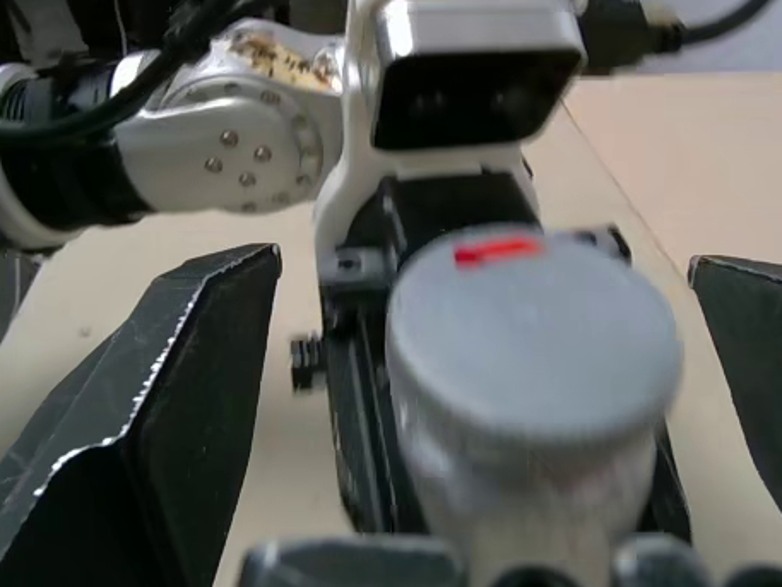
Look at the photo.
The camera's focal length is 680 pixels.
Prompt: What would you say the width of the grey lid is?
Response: Approximately 4.4 cm

